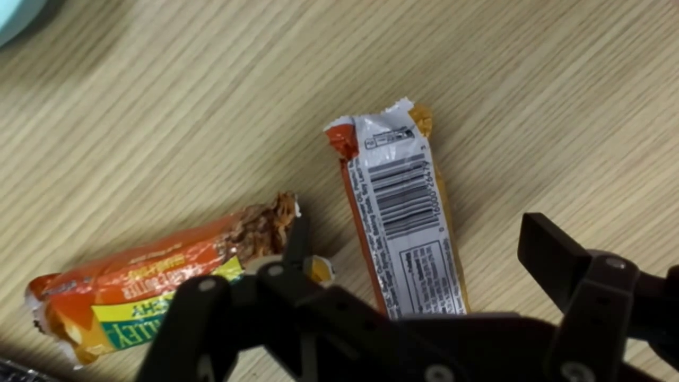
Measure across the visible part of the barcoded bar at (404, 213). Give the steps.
Actual span ≈ 3.8 cm
Edges: (356, 228), (443, 203)
Span in pixels = sqrt((443 - 356)^2 + (228 - 203)^2) = 91 px
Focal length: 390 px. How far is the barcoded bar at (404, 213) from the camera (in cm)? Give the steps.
Distance = focal length * actual span / span in pixels = 390 * 3.8 / 91 = 16.3 cm
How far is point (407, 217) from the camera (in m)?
0.161
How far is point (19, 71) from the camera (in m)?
0.172
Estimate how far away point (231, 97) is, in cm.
17.6
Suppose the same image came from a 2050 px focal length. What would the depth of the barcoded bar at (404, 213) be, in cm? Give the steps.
Distance = focal length * actual span / span in pixels = 2050 * 3.8 / 91 = 85.6 cm
